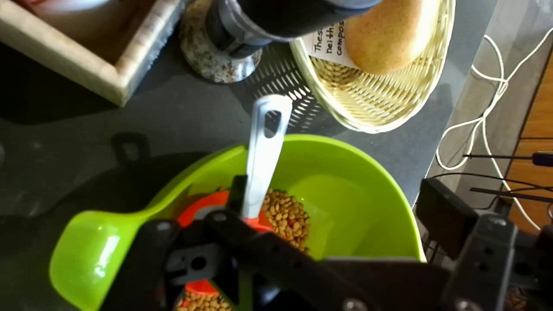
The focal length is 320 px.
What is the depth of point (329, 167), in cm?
21.3
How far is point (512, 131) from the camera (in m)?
1.86
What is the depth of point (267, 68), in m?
0.25
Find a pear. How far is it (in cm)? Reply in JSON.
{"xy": [388, 42], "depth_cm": 22.3}
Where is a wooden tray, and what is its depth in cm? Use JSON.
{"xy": [86, 65], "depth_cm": 12.3}
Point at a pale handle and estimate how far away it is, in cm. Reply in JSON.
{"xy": [268, 150], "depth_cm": 15.0}
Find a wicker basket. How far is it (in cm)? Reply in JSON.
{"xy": [376, 128], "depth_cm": 23.5}
